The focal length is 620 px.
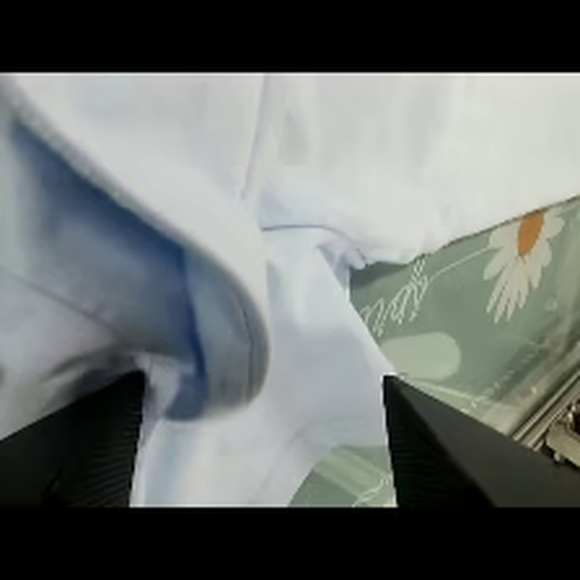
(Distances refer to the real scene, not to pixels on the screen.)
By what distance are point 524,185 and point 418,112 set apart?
4.82 inches

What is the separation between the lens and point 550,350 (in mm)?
463

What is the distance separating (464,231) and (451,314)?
0.148ft

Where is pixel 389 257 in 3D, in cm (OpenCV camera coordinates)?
(4.8, -1.7, 25.3)

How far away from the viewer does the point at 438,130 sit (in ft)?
0.829

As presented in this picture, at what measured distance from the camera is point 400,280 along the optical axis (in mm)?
269

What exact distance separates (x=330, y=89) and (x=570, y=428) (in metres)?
0.453

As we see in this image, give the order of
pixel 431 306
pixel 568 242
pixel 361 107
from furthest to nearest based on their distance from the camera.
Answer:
pixel 568 242 → pixel 431 306 → pixel 361 107

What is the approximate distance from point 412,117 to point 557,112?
14.2 cm

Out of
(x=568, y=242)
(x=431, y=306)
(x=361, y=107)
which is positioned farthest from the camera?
(x=568, y=242)

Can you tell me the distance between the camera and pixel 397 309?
0.904ft

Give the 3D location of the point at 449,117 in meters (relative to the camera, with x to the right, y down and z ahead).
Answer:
(0.073, -0.075, 0.255)

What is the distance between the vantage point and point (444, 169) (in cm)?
26.6

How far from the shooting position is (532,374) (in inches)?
17.62

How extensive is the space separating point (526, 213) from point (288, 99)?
213mm

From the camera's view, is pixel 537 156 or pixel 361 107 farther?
pixel 537 156

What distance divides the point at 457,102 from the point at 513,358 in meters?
0.213

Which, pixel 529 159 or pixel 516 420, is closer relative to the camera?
pixel 529 159

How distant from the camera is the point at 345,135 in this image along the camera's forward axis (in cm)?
21.2

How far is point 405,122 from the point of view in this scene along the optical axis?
23.4 centimetres

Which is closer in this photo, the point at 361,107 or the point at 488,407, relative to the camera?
the point at 361,107

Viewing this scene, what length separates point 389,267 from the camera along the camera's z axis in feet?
0.850

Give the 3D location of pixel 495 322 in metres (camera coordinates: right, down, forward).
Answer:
(0.133, 0.013, 0.366)
